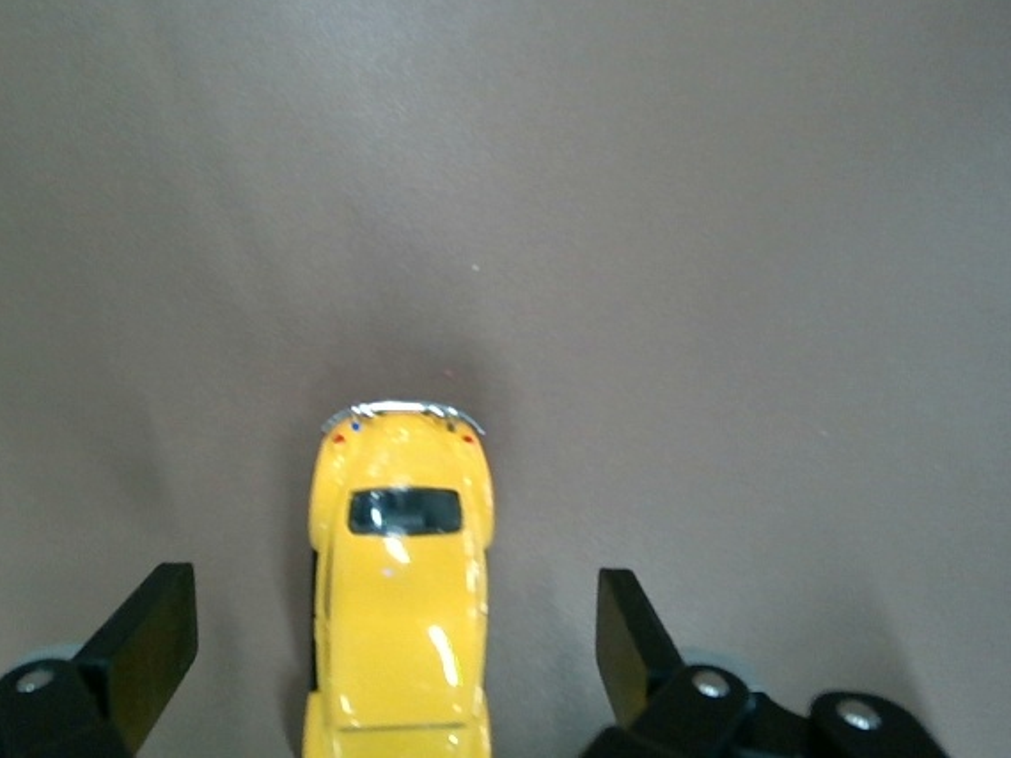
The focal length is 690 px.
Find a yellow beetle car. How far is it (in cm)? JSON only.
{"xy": [401, 499], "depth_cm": 16.3}
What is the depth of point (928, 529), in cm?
20.6
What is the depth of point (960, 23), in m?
0.206
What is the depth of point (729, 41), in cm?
19.7
